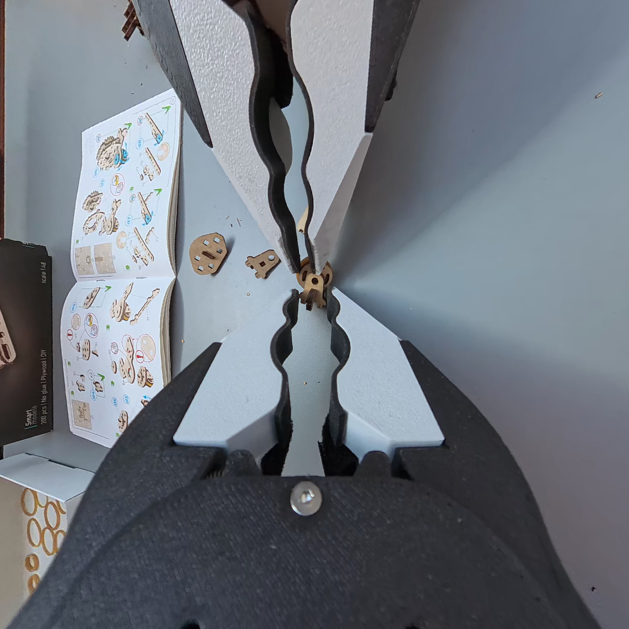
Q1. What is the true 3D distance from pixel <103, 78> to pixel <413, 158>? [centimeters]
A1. About 32.0 cm apart.

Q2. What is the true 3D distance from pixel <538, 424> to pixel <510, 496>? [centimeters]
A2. About 8.6 cm apart.

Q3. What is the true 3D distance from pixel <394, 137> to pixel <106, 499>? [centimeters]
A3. About 18.3 cm apart.

